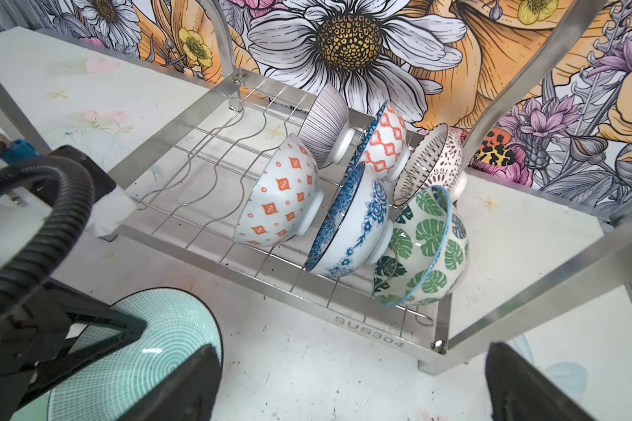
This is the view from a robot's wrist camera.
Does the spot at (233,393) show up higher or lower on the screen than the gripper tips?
lower
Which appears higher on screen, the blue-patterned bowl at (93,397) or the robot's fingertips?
the robot's fingertips
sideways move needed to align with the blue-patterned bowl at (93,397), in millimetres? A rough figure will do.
left 191 mm
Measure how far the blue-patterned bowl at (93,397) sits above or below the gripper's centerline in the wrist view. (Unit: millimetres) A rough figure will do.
down 124 mm
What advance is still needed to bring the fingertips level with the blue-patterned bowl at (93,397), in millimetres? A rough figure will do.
around 60 mm
